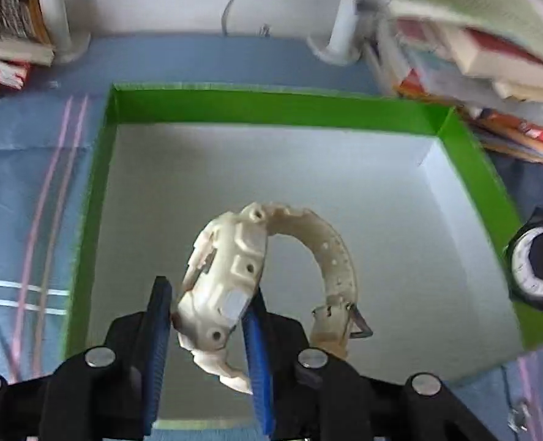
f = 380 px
distance the spot at pixel x=190, y=177 to the spot at pixel x=455, y=87 (meters): 0.24
distance the spot at pixel x=142, y=62 to the spot at pixel x=348, y=9 (meters): 0.25
distance the spot at pixel x=354, y=375 to the spot at pixel x=28, y=213 (meters): 0.25
the spot at pixel x=142, y=62 depth from viewpoint (meters): 0.38
farther from lens, the spot at pixel x=455, y=87 or the spot at pixel x=354, y=375: spot at pixel x=455, y=87
distance from camera to the spot at pixel x=419, y=109 (meters): 0.28
the spot at pixel x=348, y=9 distance from lens (meters): 0.39
